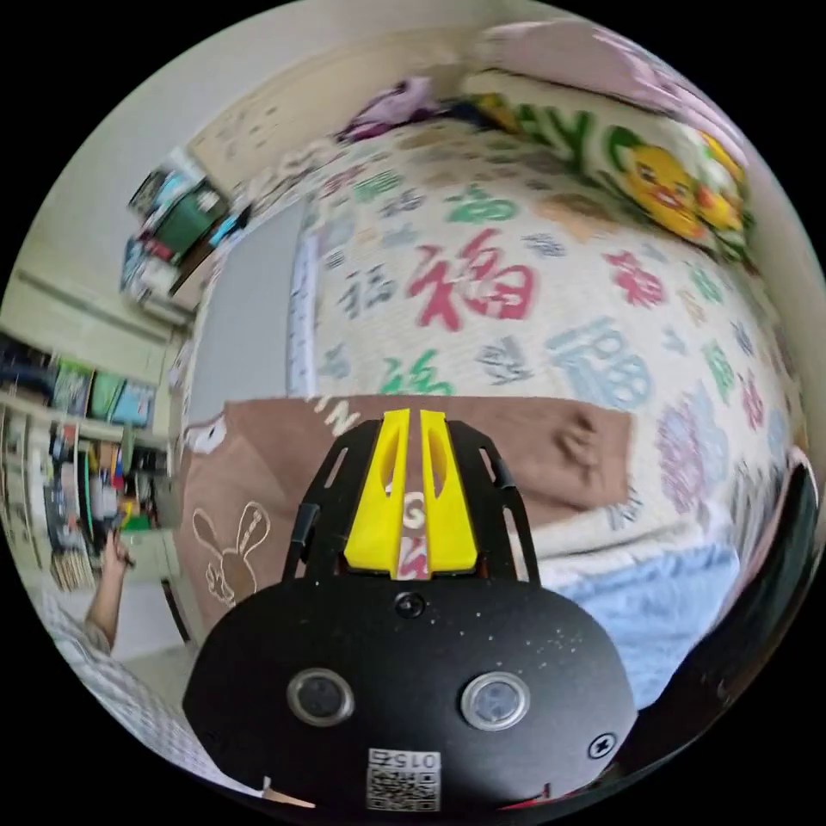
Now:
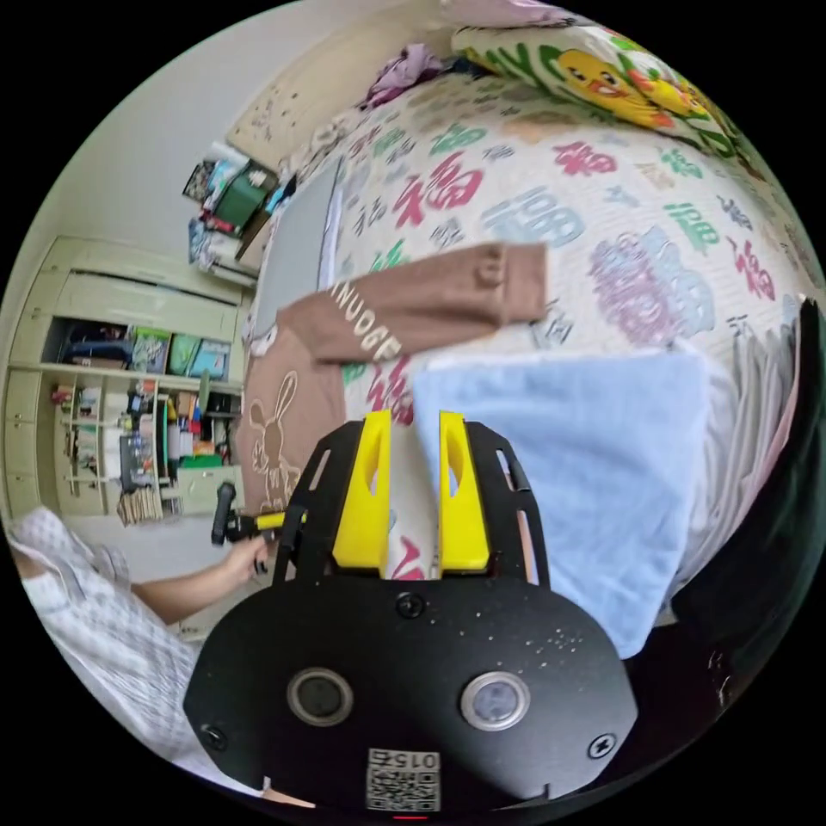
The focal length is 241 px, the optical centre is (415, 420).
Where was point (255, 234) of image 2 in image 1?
[195, 268]
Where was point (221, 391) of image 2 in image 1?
[145, 446]
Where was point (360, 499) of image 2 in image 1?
moved
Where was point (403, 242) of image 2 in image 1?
[434, 355]
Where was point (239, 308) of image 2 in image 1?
[168, 346]
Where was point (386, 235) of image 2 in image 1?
[402, 333]
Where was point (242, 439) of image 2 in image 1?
[186, 551]
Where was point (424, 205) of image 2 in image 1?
[459, 301]
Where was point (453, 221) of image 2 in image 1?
[510, 343]
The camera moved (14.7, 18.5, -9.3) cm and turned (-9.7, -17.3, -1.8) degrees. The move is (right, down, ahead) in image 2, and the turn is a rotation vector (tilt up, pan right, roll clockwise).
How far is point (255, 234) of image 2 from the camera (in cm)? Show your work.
Match in image 1: (195, 268)
Lens distortion: too large to triangulate
Depth by eye ≈ 114.6 cm
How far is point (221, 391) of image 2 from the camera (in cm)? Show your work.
Match in image 1: (145, 446)
Lens distortion: too large to triangulate
Depth by eye ≈ 186.9 cm
